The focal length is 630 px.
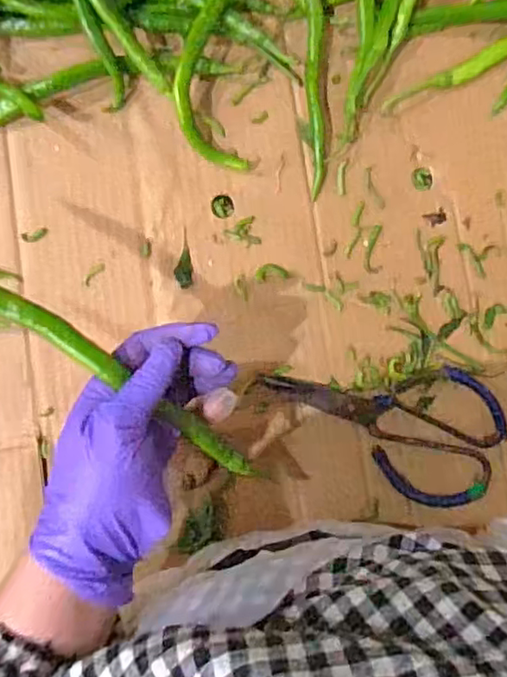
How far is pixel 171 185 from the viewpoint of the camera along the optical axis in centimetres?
48.7

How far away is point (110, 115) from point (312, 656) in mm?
405

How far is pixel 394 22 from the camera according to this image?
46.6 centimetres

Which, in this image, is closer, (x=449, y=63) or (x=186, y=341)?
(x=186, y=341)

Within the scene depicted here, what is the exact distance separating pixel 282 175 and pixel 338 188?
1.81 inches

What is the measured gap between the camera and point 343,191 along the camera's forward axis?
1.608 ft

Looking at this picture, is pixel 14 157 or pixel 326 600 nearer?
pixel 326 600

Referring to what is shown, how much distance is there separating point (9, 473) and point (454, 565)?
33.4 centimetres

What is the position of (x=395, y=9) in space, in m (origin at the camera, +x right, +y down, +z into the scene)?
(0.111, -0.259, 0.464)

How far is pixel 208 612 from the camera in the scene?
1.128 feet

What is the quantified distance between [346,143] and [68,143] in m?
0.221

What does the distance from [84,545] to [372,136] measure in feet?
1.182

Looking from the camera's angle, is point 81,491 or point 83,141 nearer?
point 81,491

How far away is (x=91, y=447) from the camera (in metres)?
0.334

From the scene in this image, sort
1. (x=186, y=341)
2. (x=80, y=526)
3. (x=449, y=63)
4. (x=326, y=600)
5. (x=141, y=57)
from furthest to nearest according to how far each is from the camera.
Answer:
(x=449, y=63) → (x=141, y=57) → (x=186, y=341) → (x=80, y=526) → (x=326, y=600)

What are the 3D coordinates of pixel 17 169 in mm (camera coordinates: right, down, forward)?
(-184, -132, 480)

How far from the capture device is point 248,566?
1.190 feet

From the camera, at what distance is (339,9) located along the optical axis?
1.612 feet

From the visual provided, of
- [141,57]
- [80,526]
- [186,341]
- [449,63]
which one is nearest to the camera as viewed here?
[80,526]

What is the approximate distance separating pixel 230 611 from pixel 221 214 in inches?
10.97

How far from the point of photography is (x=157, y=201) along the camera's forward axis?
48.6 centimetres

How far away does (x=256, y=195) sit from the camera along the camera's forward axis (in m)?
0.486

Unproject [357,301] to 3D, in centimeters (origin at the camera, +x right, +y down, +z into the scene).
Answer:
(8.1, -3.0, 48.8)
